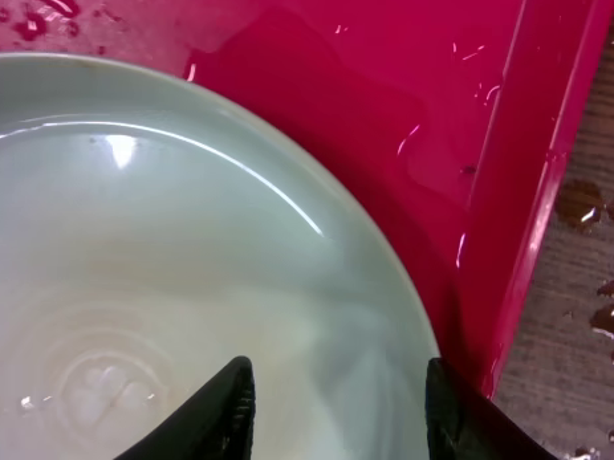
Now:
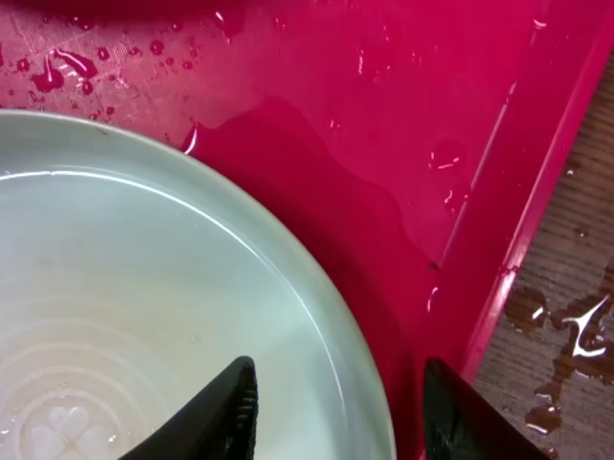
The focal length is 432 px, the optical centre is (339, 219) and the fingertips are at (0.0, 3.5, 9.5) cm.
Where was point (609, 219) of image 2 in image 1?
out of view
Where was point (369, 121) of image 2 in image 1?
[378, 19]
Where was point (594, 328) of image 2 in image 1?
out of view
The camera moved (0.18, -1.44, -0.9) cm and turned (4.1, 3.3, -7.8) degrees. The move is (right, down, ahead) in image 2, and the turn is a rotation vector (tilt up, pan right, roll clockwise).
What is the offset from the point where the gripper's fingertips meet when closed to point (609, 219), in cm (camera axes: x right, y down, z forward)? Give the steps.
Match in image 1: out of view, so can't triangulate
Estimated depth: about 12.7 cm
Right of the camera = (x - centre x) * depth / focal length = (609 - 339) * 12.7 / 432 = 7.9 cm
Down from the camera = (y - centre y) * depth / focal length = (219 - 219) * 12.7 / 432 = 0.0 cm
Offset = (right, down, depth) - fingertips = (7.9, 0.0, 12.7) - (0.0, 3.5, 9.5) = (7.9, -3.5, 3.2) cm
Between the fingers? no
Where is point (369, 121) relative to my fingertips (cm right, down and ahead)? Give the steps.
Match in image 1: (378, 19)
Lens distortion: small
Without the rotation = (378, 19) rotated by (-4.1, -3.3, 7.8) degrees = (376, 61)
Shift in y = 61 - 121 = -60 px
Pixels from centre = 61 - 219 = -158 px
Depth = (focal length * move down - pixels from centre * move ahead) / shift = (432 * (-1.44) - (-158) * (-0.9)) / (-60) = (-622.08 - 142.2) / (-60) = -764.28 / (-60) = 12.7 cm
Right of the camera = (x - centre x) * depth / focal length = (369 - 339) * 12.7 / 432 = 0.9 cm
Down from the camera = (y - centre y) * depth / focal length = (121 - 219) * 12.7 / 432 = -2.9 cm
Offset = (right, down, depth) - fingertips = (0.9, -2.9, 12.7) - (0.0, 3.5, 9.5) = (0.9, -6.4, 3.2) cm
Between the fingers? no
